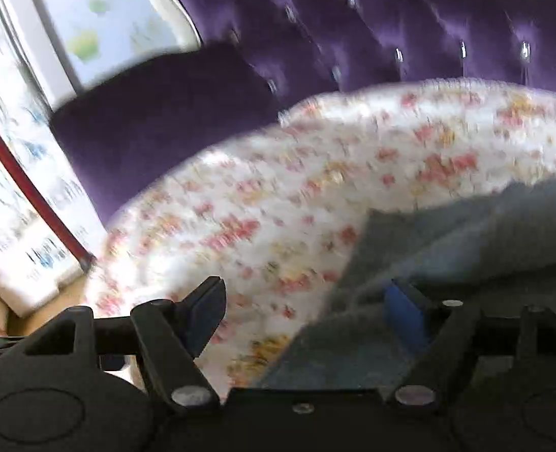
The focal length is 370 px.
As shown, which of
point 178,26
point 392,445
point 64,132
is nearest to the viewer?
point 392,445

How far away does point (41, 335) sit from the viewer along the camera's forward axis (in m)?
0.075

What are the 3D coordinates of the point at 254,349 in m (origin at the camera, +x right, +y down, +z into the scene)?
(-0.016, 0.080, 0.236)

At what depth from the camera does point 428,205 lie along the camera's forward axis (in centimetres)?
28.3

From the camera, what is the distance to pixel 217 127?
563 millimetres

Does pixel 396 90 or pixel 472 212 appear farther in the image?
pixel 396 90

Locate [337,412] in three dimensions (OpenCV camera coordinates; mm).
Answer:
(9, 31, 56)

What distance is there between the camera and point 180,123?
1.777ft

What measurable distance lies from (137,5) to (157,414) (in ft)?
2.619

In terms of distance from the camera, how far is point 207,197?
430 mm

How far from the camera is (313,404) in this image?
0.192 feet

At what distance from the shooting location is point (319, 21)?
0.512 m

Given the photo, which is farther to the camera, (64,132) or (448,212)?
(64,132)

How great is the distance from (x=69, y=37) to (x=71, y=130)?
0.279m

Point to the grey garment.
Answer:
(530, 250)

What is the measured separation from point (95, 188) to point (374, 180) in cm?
40.8

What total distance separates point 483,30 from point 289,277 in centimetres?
39.3

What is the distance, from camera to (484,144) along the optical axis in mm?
315
